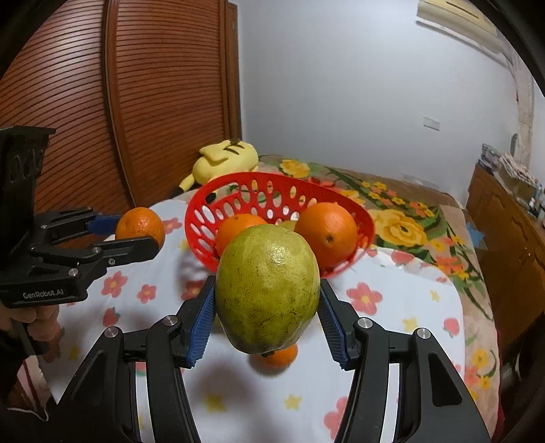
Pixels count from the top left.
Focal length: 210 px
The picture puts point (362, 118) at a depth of 161 cm.
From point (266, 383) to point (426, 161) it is 216 cm.
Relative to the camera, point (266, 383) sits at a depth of 18 cm.
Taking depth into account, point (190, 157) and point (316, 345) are 104 cm apart.
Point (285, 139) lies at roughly 210 cm from the camera.
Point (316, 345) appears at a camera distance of 21 cm.
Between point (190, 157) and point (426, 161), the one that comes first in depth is point (190, 157).
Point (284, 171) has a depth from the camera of 123 cm.
